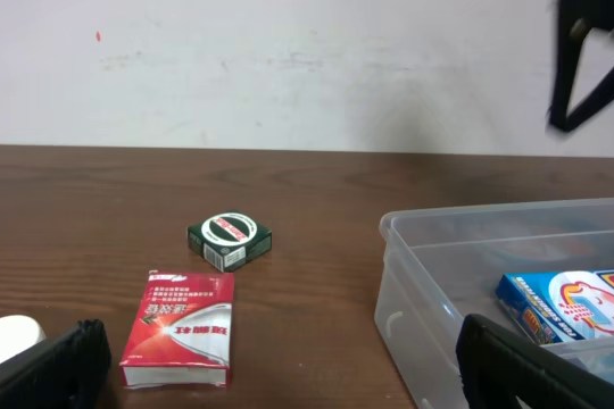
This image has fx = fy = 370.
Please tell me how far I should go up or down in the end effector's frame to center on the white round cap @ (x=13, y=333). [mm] 52 millimetres down
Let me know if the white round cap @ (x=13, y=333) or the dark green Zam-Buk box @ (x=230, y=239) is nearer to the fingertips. the white round cap
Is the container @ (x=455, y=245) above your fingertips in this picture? yes
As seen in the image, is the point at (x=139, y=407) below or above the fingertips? below
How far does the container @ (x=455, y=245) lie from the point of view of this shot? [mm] about 310 millimetres
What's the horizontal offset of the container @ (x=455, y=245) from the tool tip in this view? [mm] 152 millimetres to the right
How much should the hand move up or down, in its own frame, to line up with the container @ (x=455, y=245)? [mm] 95 millimetres down
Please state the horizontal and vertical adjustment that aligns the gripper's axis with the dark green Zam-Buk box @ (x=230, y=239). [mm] 44 millimetres to the left, 117 millimetres down
